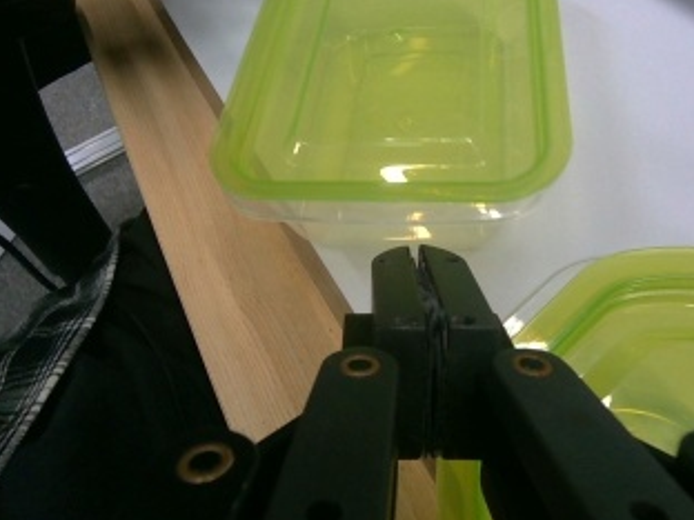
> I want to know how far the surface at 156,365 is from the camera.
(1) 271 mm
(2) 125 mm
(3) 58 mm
(1) 271 mm
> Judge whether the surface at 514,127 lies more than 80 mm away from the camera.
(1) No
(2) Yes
(2) Yes
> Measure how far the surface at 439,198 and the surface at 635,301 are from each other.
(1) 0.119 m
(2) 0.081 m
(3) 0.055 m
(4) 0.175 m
(2) 0.081 m
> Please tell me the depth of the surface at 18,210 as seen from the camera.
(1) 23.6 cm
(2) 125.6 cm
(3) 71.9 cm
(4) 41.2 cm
(4) 41.2 cm
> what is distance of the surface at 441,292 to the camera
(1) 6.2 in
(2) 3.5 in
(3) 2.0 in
(2) 3.5 in
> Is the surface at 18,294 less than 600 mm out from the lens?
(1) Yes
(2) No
(2) No
